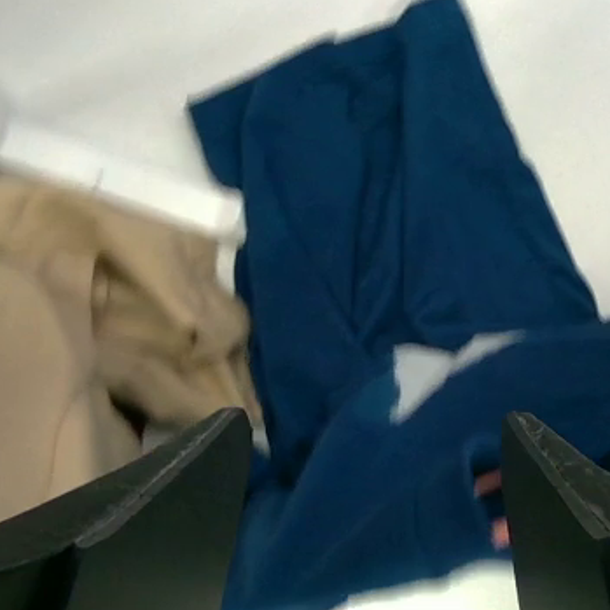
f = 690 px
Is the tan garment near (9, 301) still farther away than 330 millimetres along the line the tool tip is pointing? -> nope
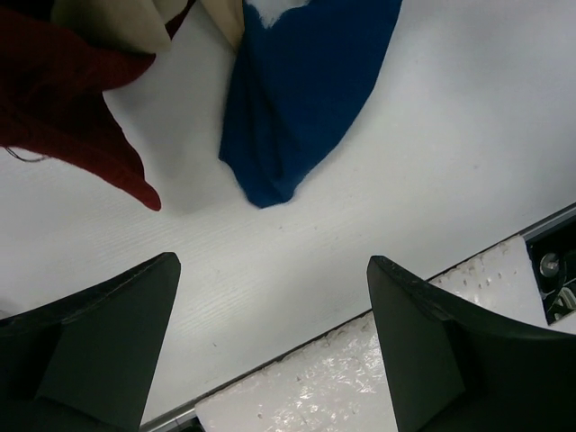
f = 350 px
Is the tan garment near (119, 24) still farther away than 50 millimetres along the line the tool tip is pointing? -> yep
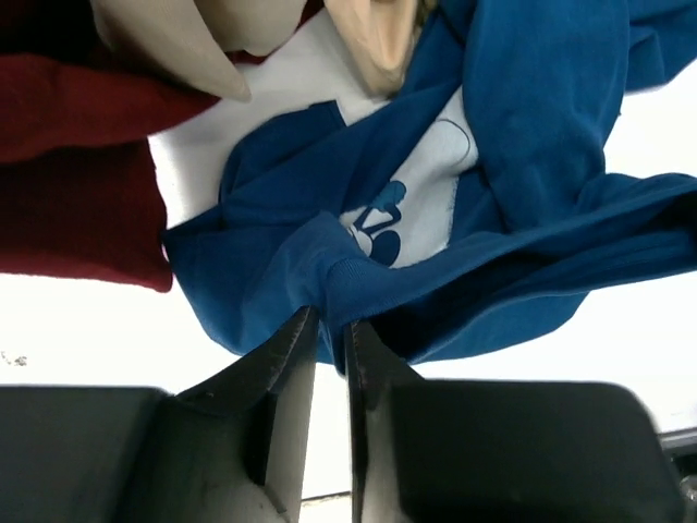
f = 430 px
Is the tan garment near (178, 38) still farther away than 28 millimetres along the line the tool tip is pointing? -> yep
